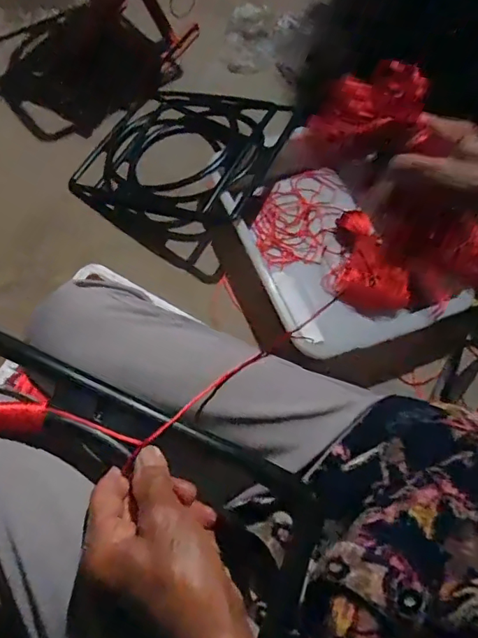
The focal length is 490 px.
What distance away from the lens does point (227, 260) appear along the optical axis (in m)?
0.870

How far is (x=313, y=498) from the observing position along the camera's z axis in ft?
1.206

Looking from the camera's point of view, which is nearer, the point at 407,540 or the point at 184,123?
the point at 407,540

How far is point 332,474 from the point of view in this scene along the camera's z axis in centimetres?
37.2

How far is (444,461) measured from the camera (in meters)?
0.359

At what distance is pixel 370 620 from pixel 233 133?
2.848 ft

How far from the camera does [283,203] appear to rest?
3.101 ft

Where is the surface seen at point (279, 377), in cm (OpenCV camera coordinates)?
(3.1, 4.5, 41.1)

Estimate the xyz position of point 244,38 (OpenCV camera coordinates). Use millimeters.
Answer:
(17, -682, 1118)

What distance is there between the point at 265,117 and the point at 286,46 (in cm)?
29.4

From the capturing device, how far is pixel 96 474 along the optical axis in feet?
1.149

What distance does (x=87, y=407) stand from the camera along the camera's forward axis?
0.364 metres

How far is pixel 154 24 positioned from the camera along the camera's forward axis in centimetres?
107.7

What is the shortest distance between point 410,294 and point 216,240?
339 mm

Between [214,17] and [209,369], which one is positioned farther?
[214,17]

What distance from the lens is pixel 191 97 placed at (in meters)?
1.010

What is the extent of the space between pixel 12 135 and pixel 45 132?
9.1cm

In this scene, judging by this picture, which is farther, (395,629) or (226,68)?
(226,68)

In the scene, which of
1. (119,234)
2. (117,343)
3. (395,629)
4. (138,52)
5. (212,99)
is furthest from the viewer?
(138,52)

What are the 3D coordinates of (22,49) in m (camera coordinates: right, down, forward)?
(-0.543, -0.681, 1.088)

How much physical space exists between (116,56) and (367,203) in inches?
29.06

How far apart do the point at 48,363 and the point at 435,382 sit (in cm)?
67.2

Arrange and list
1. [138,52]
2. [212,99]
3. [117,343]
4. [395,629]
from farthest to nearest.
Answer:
[138,52], [212,99], [117,343], [395,629]
